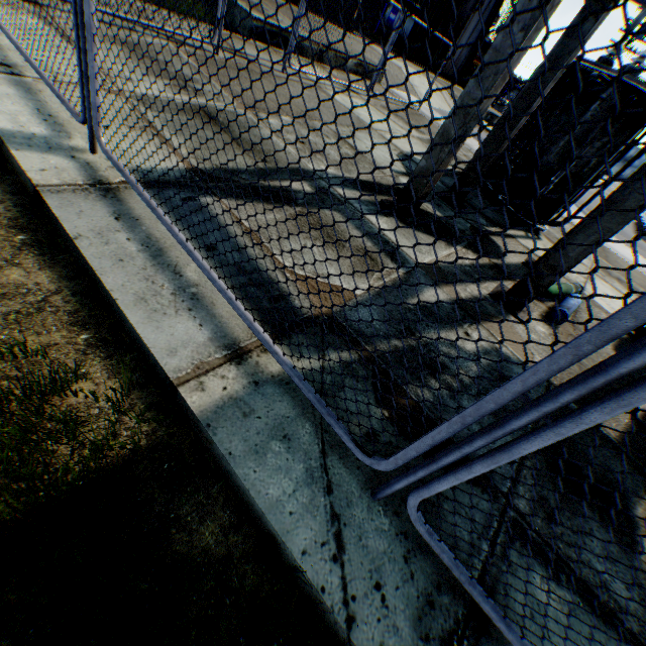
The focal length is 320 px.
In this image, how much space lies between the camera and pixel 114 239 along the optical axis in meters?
2.44

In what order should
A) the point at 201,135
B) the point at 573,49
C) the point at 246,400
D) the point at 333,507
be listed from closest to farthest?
the point at 333,507, the point at 246,400, the point at 201,135, the point at 573,49

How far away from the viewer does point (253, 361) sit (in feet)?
7.37

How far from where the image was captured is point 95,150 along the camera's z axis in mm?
2973

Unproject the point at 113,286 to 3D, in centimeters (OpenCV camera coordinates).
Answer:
(-141, -25, 218)

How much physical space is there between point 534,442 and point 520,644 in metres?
1.22

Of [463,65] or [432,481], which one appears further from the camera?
[463,65]

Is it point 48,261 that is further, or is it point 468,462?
point 48,261

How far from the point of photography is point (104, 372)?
1973mm

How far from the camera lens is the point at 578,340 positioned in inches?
40.4

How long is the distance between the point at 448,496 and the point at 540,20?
15.8ft

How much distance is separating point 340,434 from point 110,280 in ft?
6.06

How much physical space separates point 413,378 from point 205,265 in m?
1.93

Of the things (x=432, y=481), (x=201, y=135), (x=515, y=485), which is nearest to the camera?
(x=432, y=481)

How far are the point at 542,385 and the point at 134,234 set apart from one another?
14.1ft

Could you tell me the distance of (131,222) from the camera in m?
2.62

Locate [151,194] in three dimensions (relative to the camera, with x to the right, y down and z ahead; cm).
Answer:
(-157, -118, 296)

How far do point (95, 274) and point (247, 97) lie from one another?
16.7 feet

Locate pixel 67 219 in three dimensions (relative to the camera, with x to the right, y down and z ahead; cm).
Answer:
(-188, -76, 238)

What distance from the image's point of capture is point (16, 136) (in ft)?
8.93

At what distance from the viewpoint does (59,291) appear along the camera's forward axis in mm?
2189

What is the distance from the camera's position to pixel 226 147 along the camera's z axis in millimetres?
4152

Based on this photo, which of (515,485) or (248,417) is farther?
(515,485)
